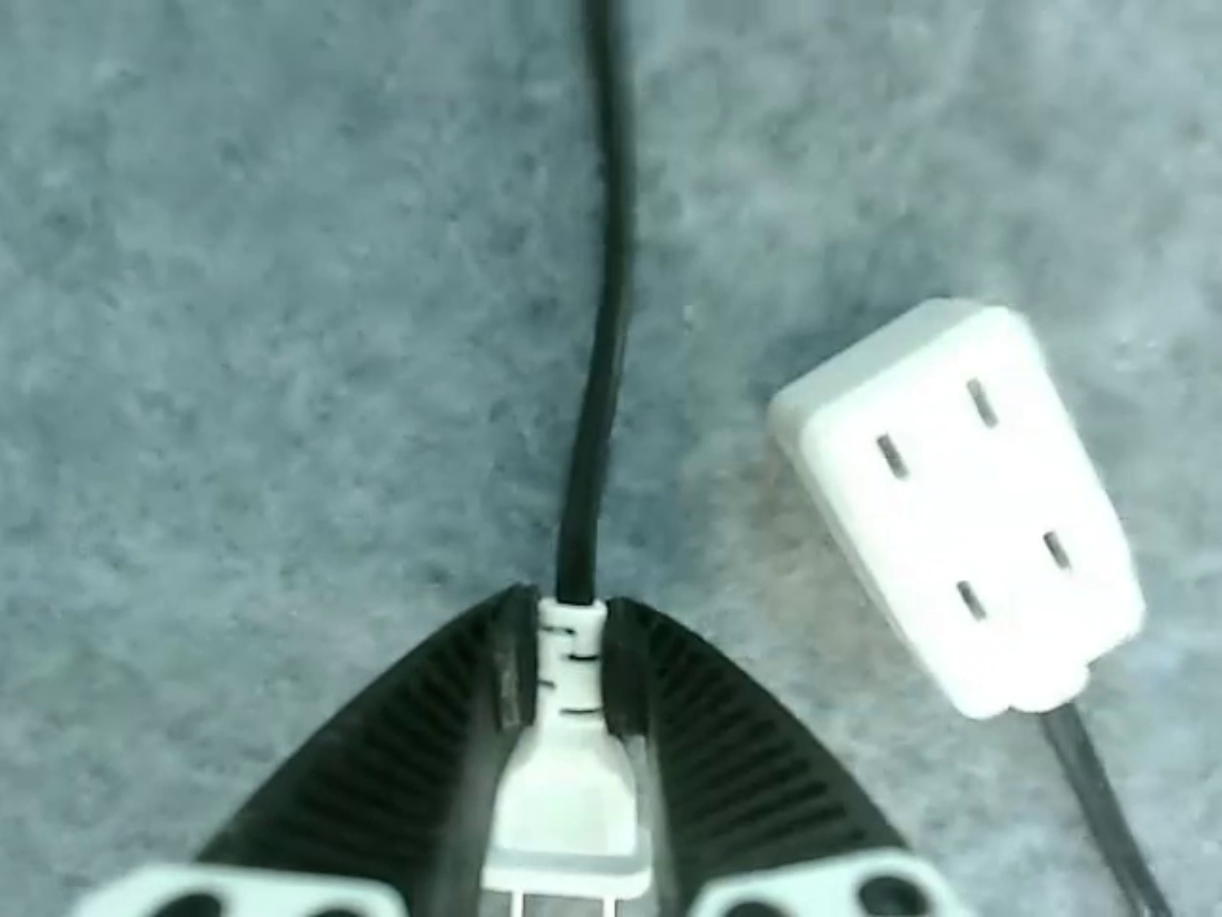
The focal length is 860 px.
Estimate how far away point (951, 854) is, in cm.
16.5
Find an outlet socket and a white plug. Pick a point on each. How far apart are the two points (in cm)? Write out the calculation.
Outlet socket: pixel (953, 507), depth: about 13.1 cm
White plug: pixel (564, 784), depth: about 12.0 cm
Gap in the image plane: about 7.0 cm
Depth gap = 13.1 - 12.0 = 1.1 cm
Total distance = sqrt(gap in the image plane^2 + depth gap^2) = sqrt(7.0^2 + 1.1^2) = 7.1 cm
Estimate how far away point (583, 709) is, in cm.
12.0
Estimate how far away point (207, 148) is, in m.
0.136
